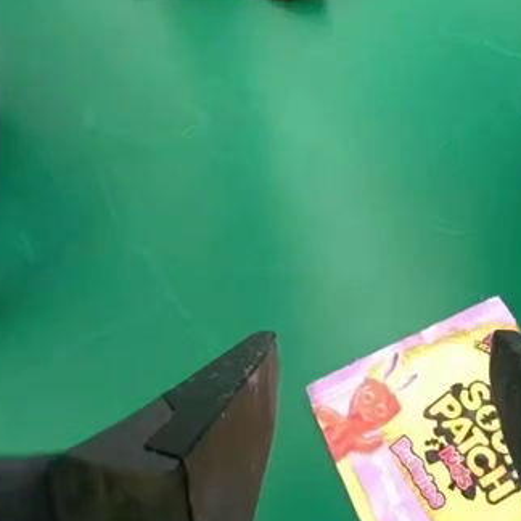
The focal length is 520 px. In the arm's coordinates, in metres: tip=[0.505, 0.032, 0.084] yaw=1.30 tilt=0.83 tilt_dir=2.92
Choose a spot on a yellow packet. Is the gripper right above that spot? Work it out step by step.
Yellow packet: at (431, 439)
Where the gripper would land: (377, 430)
Offset right in the picture ≈ 0.019 m
Offset up in the picture ≈ -0.003 m
Picture right, in the arm's axes = (cos(yaw), sin(yaw)) = (cos(1.30), sin(1.30)) = (0.267, 0.964)
Picture up, in the arm's axes = (-sin(yaw), cos(yaw)) = (-0.964, 0.267)
Move = offset right × picture right + offset up × picture up = 0.019 × (0.267, 0.964) + (-0.003) × (-0.964, 0.267) = (0.008, 0.018) m
New position = tip + move = (0.505, 0.032) + (0.008, 0.018) = (0.513, 0.050) m
Distance to move = √(0.008² + 0.018²) = 0.01970 m
Lined up (within 0.02 m)? 0.01970 < 0.02, so yes
